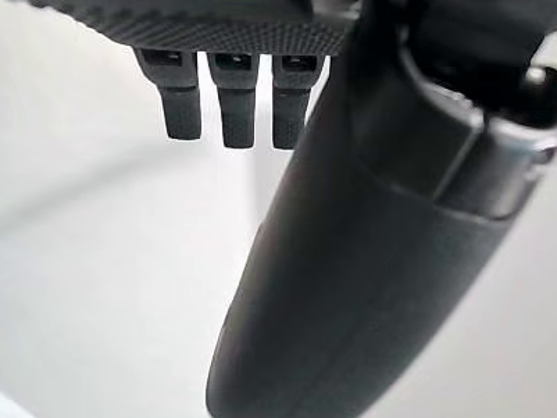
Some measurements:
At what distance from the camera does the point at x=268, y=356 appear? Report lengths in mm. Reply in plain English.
Roughly 90 mm.
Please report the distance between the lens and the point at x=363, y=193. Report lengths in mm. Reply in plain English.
Somewhere near 66 mm.
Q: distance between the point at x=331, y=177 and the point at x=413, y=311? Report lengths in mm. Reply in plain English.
My estimate is 29 mm.
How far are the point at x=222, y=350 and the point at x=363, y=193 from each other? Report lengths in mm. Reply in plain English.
58 mm
